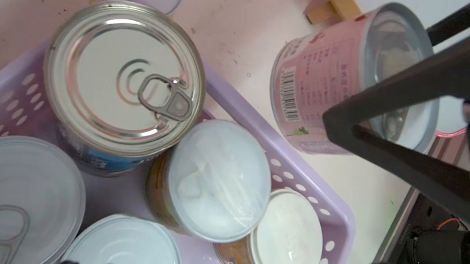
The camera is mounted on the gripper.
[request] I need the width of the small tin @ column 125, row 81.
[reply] 85 mm
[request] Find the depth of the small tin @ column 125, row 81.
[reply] 164 mm
